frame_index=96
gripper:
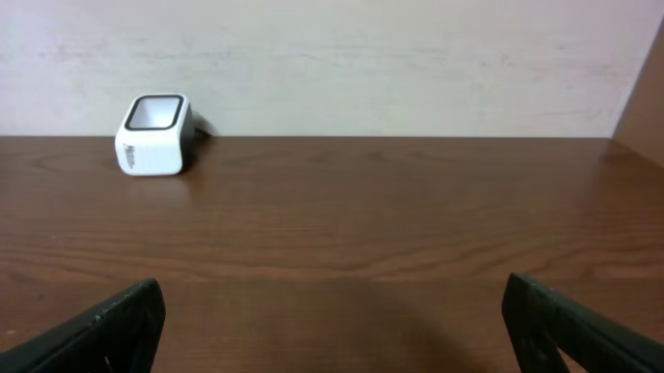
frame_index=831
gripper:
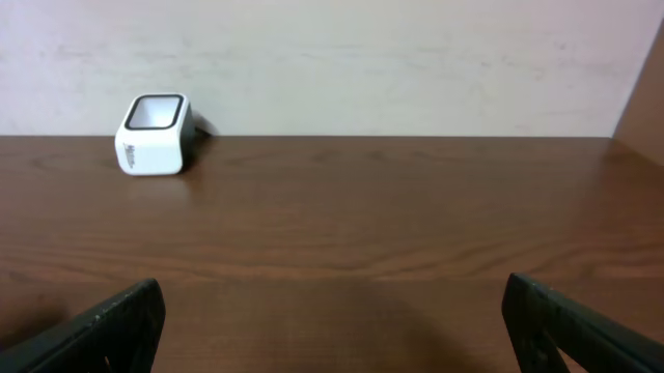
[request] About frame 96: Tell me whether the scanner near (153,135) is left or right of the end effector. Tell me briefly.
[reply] left
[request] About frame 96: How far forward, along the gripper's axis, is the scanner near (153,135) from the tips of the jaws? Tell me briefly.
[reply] Approximately 36.8 cm.
